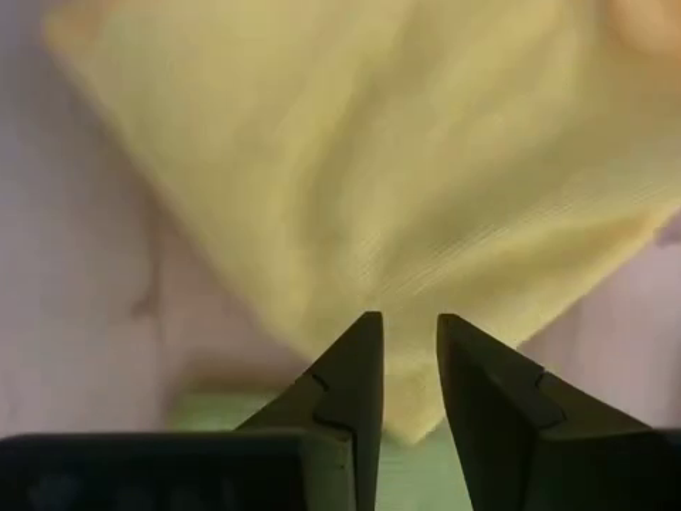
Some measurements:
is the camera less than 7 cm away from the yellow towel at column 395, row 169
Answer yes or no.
no
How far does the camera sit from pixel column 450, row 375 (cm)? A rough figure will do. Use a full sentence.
From the lens, pixel column 450, row 375 is about 10 cm away.
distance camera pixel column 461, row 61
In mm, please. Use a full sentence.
Measured from the camera, pixel column 461, row 61 is 132 mm away.
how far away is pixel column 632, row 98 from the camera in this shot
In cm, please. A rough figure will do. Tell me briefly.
The depth of pixel column 632, row 98 is 15 cm.
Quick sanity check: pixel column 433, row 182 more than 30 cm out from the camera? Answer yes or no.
no
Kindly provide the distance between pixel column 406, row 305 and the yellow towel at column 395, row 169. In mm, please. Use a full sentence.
A straight line from pixel column 406, row 305 to the yellow towel at column 395, row 169 would be 44 mm long.
